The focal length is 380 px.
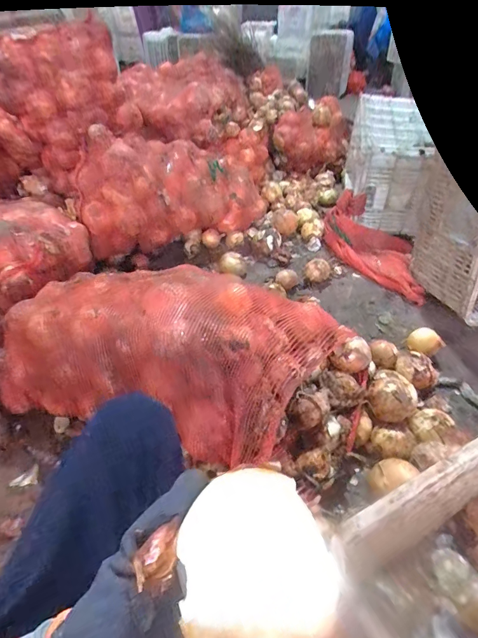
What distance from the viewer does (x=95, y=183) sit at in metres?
1.104

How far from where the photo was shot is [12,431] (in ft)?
2.611

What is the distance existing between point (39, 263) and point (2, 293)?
0.354 ft

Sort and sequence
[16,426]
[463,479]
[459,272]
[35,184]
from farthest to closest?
[35,184] → [459,272] → [16,426] → [463,479]

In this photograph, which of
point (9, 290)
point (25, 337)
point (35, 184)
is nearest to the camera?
point (25, 337)

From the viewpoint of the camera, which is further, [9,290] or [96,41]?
[96,41]

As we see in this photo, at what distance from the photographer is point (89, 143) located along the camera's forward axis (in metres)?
1.172

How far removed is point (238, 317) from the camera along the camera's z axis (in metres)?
0.692

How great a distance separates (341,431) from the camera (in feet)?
2.369

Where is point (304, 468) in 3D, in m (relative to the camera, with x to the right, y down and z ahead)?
(0.118, 0.268, 0.678)

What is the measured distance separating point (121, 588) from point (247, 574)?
75 millimetres

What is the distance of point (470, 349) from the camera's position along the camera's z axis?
1004 mm

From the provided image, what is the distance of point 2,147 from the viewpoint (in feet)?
4.131

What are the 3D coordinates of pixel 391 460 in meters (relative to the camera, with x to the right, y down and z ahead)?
(0.278, 0.257, 0.690)

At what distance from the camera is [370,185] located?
4.372 feet

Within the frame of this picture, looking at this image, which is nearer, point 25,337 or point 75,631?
point 75,631

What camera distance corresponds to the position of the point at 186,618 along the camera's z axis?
0.603 ft

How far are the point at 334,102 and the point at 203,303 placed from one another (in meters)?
1.689

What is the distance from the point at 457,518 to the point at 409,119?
1.319m

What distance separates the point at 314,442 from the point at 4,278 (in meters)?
0.807

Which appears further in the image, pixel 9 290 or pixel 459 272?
pixel 459 272

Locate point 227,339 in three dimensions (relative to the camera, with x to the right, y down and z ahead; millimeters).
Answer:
(-19, 34, 641)

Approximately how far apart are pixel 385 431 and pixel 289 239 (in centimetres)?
93.8
